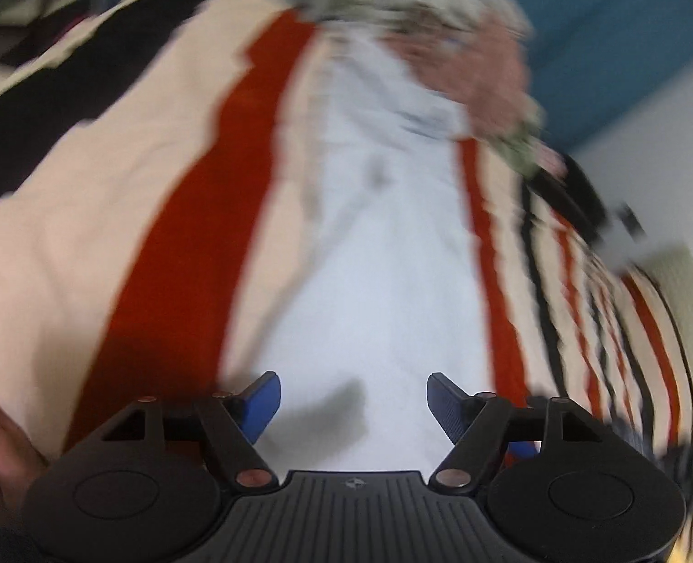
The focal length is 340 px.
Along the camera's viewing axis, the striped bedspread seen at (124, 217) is 18 cm out.
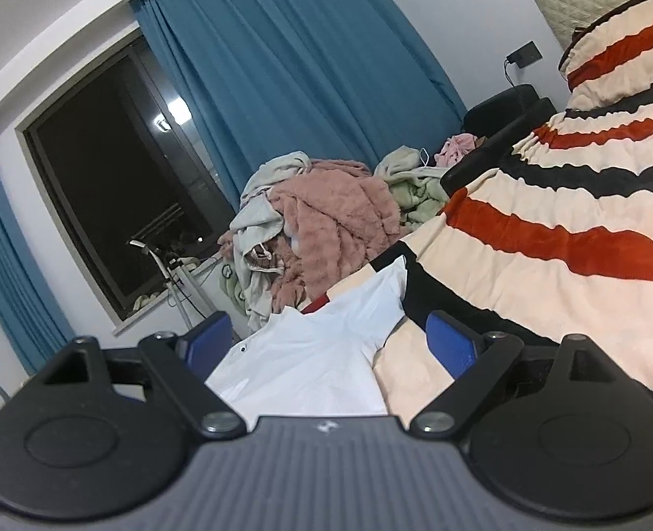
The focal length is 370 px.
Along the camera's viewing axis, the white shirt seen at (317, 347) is 63 cm out.
